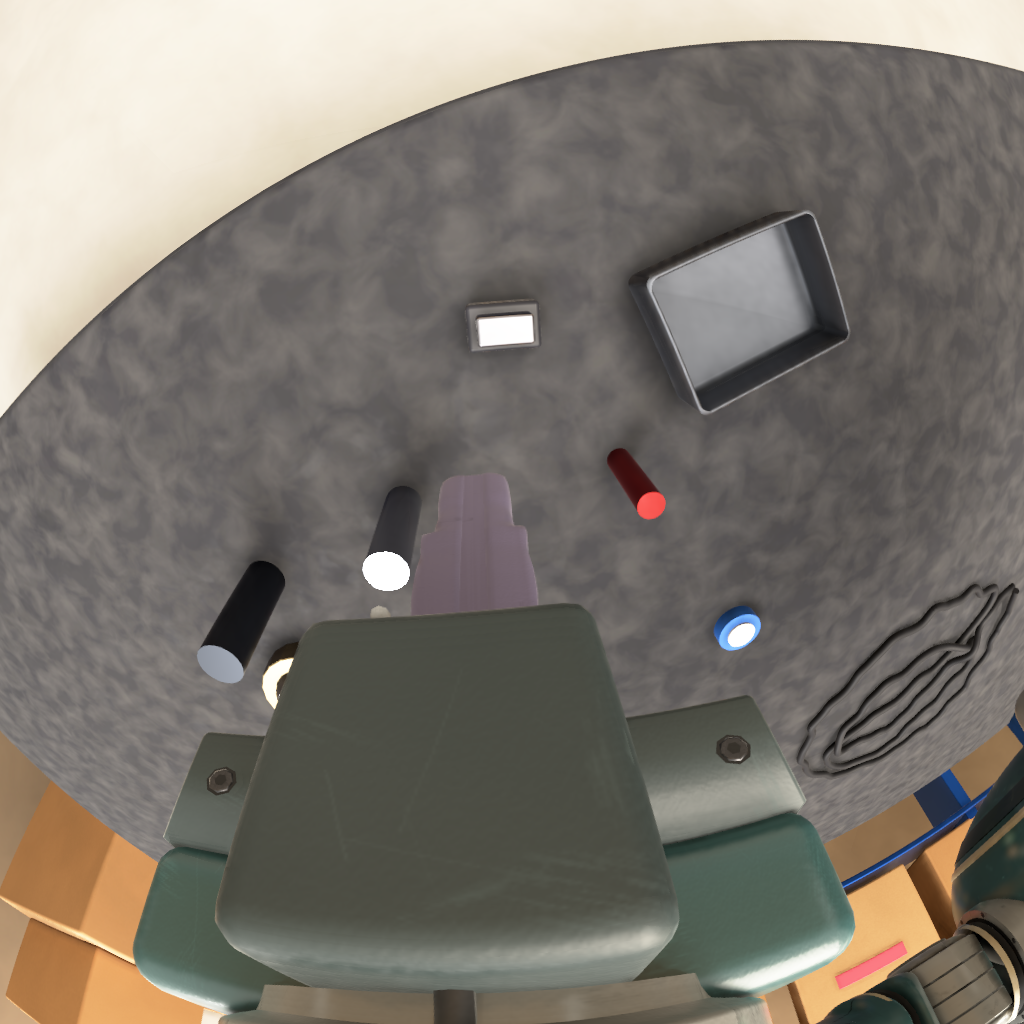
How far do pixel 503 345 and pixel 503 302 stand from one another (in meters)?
0.04

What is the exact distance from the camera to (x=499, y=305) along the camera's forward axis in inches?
14.73

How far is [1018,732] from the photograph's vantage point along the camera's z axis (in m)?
1.47

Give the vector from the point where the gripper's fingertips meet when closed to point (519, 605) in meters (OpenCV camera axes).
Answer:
(0.014, 0.024, -0.067)

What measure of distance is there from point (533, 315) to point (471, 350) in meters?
0.06

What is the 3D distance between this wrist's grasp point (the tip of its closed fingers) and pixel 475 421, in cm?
29.3

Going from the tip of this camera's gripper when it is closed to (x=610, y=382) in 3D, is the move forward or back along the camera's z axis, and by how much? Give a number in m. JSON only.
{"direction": "forward", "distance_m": 0.274}

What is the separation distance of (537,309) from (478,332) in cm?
5.6

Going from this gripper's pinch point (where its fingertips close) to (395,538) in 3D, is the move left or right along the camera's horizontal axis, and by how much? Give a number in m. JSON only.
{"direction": "left", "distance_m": 0.080}

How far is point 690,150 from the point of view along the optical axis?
1.125 ft

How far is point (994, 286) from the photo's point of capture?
39.4 cm

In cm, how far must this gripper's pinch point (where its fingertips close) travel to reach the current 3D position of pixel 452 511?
2.8

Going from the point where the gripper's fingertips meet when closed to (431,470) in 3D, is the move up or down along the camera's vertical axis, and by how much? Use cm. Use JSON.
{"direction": "up", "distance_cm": 3.4}

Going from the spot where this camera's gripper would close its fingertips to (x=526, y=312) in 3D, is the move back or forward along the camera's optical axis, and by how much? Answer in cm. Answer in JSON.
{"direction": "forward", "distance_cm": 19.5}

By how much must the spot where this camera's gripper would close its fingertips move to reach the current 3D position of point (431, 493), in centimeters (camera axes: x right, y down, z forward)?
(-6.6, -1.3, 31.2)

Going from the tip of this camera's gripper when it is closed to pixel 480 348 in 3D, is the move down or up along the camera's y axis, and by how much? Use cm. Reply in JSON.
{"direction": "up", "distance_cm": 12.7}

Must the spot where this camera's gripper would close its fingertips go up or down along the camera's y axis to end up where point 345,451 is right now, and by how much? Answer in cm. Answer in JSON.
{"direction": "up", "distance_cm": 5.2}

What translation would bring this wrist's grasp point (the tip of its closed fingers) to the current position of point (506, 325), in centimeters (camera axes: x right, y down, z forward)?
(0.8, -13.4, 18.9)

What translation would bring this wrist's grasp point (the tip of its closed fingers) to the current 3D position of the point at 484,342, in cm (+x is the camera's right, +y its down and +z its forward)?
(-0.9, -12.2, 19.4)

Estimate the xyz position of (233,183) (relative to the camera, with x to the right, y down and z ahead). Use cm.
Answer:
(-66.2, -78.0, 88.2)
